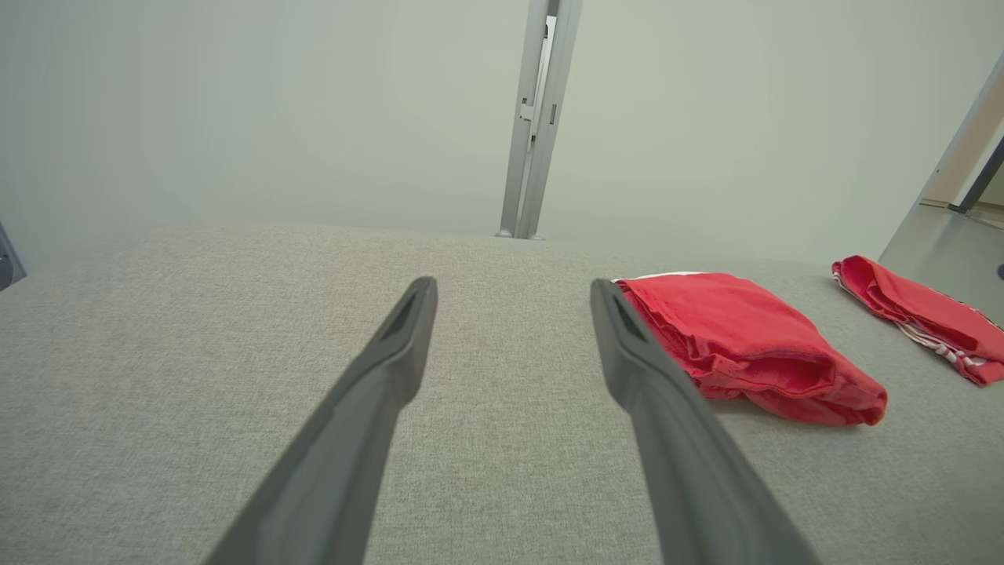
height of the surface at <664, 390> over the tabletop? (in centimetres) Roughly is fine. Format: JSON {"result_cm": 15}
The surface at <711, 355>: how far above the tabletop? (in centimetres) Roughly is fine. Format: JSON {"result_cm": 5}
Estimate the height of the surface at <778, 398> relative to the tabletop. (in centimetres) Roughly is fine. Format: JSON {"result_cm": 2}
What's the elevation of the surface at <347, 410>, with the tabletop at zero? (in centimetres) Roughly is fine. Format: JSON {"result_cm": 15}
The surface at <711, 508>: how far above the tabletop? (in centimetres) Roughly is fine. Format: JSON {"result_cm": 15}
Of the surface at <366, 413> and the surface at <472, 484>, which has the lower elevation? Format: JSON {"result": "surface at <472, 484>"}
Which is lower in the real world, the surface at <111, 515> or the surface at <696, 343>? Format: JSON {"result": "surface at <111, 515>"}
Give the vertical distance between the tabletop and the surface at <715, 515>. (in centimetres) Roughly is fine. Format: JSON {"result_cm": 15}
